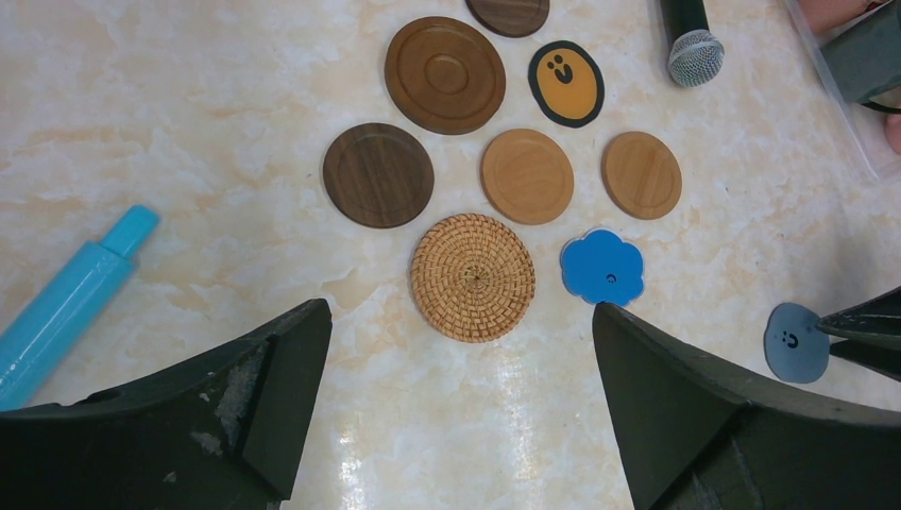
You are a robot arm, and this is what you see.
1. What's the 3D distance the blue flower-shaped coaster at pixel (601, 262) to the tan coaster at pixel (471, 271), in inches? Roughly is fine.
5 inches
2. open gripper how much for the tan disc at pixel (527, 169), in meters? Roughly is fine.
0.09 meters
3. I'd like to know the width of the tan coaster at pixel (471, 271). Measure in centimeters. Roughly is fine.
11 centimeters
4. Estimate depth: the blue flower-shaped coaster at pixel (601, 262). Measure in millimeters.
423 millimeters
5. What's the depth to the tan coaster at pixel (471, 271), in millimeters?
382 millimeters
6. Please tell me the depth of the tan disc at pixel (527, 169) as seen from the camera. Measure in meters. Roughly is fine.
0.42 meters
